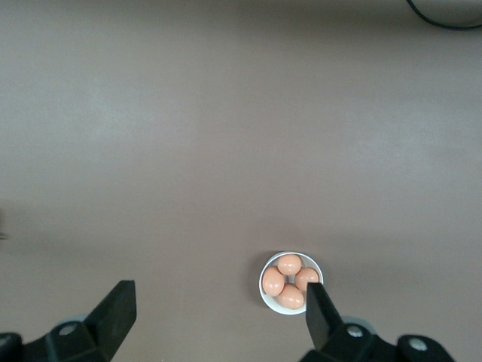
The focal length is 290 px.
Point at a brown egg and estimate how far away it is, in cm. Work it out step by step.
Location: (273, 279)
Edge pixels: (273, 266), (273, 296)
Apparent size = 296 - 266 = 30 px
Physical size ≈ 5.2 cm
Depth = focal length × physical size / apparent size = 290 × 5.2 / 30 = 50.3 cm
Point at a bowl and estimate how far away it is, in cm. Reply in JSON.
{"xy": [306, 262], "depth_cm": 55.7}
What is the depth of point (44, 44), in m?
0.536
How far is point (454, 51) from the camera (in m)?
0.549
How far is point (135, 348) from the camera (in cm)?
58.1
